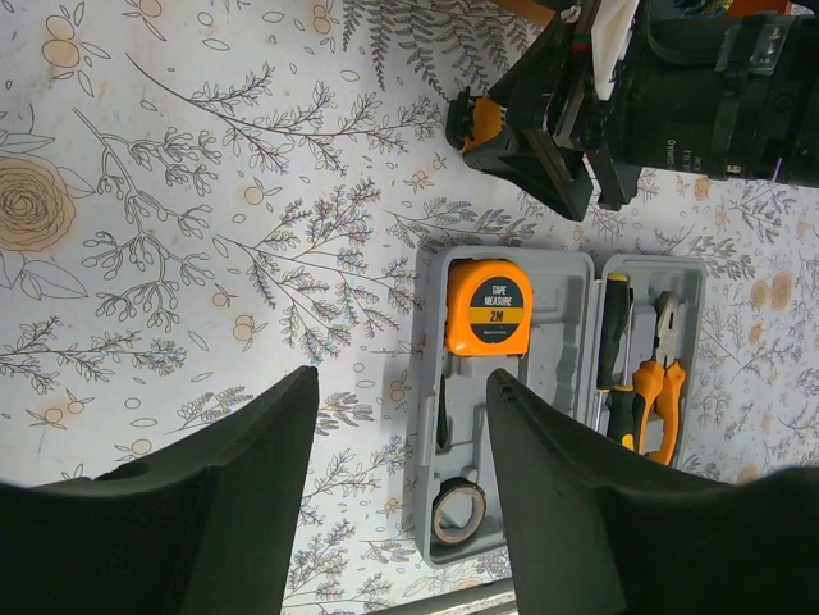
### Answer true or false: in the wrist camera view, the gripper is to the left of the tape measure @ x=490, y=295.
True.

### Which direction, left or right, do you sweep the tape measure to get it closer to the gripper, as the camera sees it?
Left.

